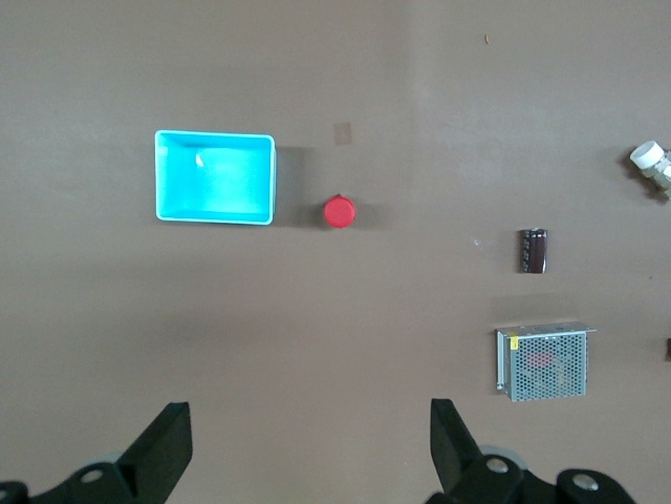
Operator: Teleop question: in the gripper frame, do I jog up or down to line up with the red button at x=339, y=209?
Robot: Up
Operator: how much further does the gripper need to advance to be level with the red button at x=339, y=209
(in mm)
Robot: 345mm
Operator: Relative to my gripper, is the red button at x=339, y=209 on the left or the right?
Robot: Right
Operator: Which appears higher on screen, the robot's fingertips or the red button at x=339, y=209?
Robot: The red button at x=339, y=209
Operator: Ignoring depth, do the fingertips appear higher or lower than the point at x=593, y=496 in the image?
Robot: Higher
